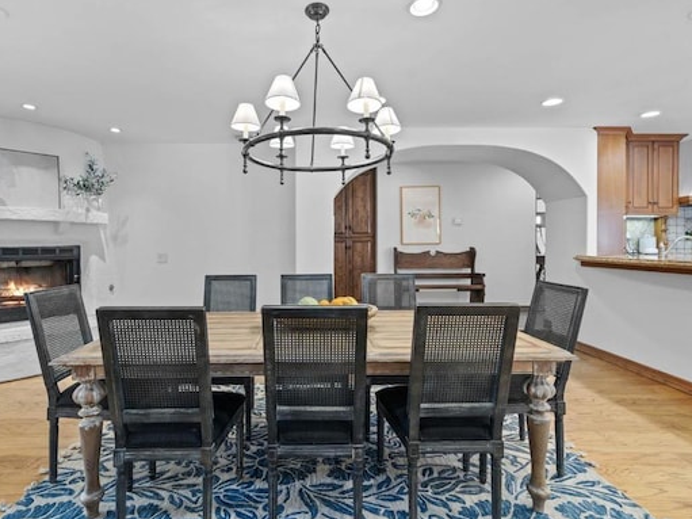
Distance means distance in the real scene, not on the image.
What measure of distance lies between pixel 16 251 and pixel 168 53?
8.39ft

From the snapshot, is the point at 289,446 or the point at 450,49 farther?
the point at 450,49

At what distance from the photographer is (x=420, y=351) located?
1495mm

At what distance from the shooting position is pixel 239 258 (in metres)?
4.53

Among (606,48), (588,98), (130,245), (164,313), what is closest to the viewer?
(164,313)

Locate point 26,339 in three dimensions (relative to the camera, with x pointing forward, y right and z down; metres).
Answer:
(3.29, -2.82, 0.70)

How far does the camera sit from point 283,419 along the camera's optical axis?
1522 millimetres

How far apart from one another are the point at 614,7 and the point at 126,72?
287 cm

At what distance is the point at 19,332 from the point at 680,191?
23.2 feet

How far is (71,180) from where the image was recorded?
374 centimetres

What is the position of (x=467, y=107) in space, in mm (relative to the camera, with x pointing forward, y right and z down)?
(3489, 1036, -1311)

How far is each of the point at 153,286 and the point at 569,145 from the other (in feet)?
15.6

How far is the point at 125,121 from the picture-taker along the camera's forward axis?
11.7ft

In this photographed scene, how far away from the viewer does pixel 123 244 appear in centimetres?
441

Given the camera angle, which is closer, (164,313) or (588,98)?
(164,313)

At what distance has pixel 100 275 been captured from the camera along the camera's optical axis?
4174mm

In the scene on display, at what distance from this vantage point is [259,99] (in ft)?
10.1

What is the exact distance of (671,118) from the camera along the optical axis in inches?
157

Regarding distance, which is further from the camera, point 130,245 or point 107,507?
point 130,245

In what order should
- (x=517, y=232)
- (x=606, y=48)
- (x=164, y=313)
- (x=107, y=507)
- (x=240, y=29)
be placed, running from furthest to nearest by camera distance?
1. (x=517, y=232)
2. (x=606, y=48)
3. (x=240, y=29)
4. (x=107, y=507)
5. (x=164, y=313)

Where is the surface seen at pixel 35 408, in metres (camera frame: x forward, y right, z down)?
(2.69, -2.23, 1.07)

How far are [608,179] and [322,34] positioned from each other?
3.52 metres

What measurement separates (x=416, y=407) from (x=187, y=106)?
2982 millimetres
